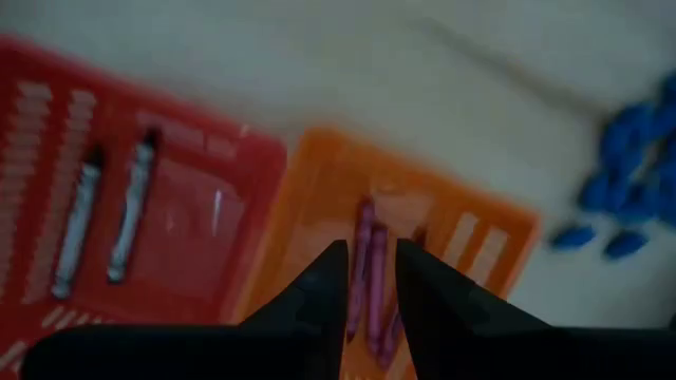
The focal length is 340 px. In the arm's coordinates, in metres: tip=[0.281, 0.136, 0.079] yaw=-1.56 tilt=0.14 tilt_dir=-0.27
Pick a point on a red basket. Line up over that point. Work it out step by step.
Red basket: at (71, 110)
Going straight down, the gripper lands at: (354, 191)
Gap right in the picture ≈ -0.135 m
Gap up in the picture ≈ 0.043 m
Picture right, in the arm's axes = (cos(yaw), sin(yaw)) = (cos(-1.56), sin(-1.56)) = (0.011, -1.000)
Picture up, in the arm's axes = (-sin(yaw), cos(yaw)) = (1.000, 0.011)
Move = gap right · picture right + gap up · picture up = -0.135 · (0.011, -1.000) + 0.043 · (1.000, 0.011) = (0.042, 0.135) m
Target = tip + move = (0.281, 0.136) + (0.042, 0.135) = (0.323, 0.271) m
Distance to move = √(0.042² + 0.135²) = 0.141 m
Already lined up (within 0.02 m)? 0.141 ≥ 0.02, so no
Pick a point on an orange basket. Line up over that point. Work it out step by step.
Orange basket: at (480, 228)
Going straight down, the gripper lands at: (354, 191)
Gap right in the picture ≈ 0.065 m
Gap up in the picture ≈ -0.017 m
Picture right, in the arm's axes = (cos(yaw), sin(yaw)) = (cos(-1.56), sin(-1.56)) = (0.011, -1.000)
Picture up, in the arm's axes = (-sin(yaw), cos(yaw)) = (1.000, 0.011)
Move = gap right · picture right + gap up · picture up = 0.065 · (0.011, -1.000) + (-0.017) · (1.000, 0.011) = (-0.016, -0.065) m
Target = tip + move = (0.281, 0.136) + (-0.016, -0.065) = (0.265, 0.071) m
Distance to move = √((-0.016)² + (-0.065)²) = 0.067 m
Already lined up (within 0.02 m)? 0.067 ≥ 0.02, so no
